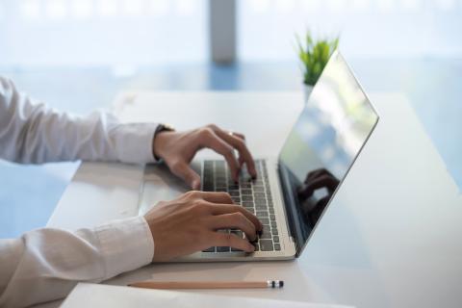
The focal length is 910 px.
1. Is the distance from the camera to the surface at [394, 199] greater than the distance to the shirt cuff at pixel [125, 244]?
Yes.
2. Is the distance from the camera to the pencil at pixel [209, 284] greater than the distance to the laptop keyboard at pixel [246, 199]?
No.
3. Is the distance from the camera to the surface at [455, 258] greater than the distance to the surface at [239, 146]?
No.
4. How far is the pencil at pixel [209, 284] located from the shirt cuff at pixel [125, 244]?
About 11cm.
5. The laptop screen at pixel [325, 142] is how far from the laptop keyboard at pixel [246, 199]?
About 13cm.
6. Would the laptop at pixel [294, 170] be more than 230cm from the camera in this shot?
No.
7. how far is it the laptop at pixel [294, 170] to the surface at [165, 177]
About 18cm.
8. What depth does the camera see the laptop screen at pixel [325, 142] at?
About 119cm.
